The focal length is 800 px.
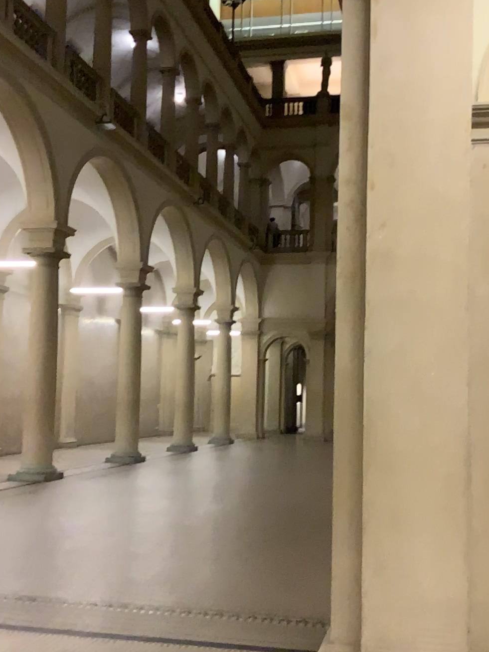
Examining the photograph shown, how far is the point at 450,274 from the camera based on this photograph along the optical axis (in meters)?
4.10

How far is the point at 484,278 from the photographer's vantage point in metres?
4.17

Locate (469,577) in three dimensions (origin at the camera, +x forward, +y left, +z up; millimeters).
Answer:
(3955, -1132, -1265)

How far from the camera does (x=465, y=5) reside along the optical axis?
423 centimetres

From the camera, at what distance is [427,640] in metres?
3.93

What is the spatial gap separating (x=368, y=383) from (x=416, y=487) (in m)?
0.59

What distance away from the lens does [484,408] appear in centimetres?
413

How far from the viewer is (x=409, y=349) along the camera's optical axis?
412cm

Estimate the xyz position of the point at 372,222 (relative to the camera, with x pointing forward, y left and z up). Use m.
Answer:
(4.24, -0.68, 0.55)

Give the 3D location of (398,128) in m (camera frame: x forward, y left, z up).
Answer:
(4.25, -0.82, 1.06)

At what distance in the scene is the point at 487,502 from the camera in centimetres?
404

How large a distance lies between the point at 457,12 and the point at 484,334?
1714 millimetres

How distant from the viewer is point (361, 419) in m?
4.15

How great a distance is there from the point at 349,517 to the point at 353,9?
2.84 metres

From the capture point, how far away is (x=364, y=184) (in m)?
4.29
